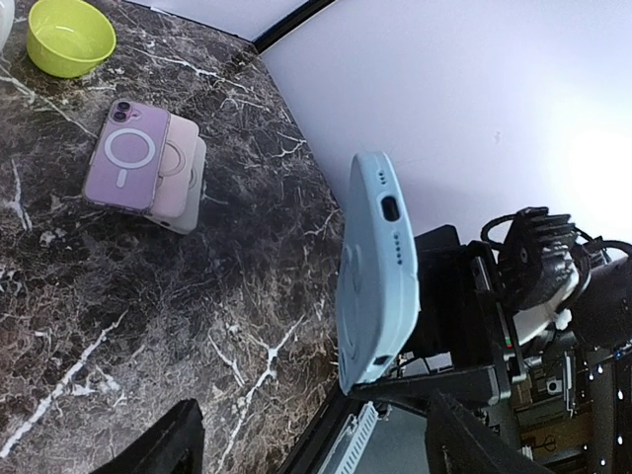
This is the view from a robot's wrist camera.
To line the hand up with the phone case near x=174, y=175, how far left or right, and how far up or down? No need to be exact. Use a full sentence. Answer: The end effector points straight at the phone case near x=174, y=175 after shifting 15 centimeters left and 1 centimeter up.
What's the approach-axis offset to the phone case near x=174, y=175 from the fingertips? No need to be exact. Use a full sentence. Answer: The approach depth from the fingertips to the phone case near x=174, y=175 is about 28 centimeters.
